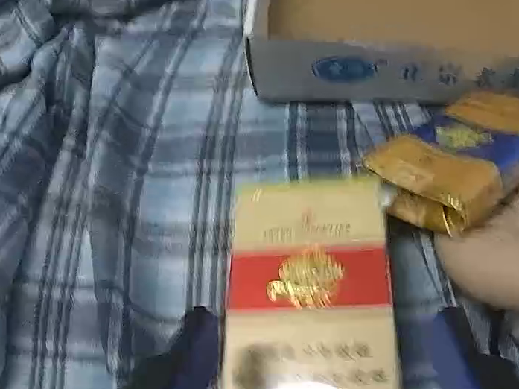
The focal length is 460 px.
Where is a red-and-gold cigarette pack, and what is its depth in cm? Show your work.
Pixel: (310, 328)
Endpoints: (227, 301), (391, 295)
Size in the image = √((391 − 227)² + (301 − 295)²) = 164 px
Actual size ≈ 5.3 cm
Depth = focal length × actual size / size in the image = 460 × 5.3 / 164 = 14.9 cm
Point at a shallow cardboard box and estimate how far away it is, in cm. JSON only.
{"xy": [372, 9], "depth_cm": 29.0}
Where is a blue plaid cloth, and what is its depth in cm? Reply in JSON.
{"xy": [9, 223], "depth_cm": 16.5}
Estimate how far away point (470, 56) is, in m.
0.209
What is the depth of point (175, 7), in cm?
29.9
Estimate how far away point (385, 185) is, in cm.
17.4
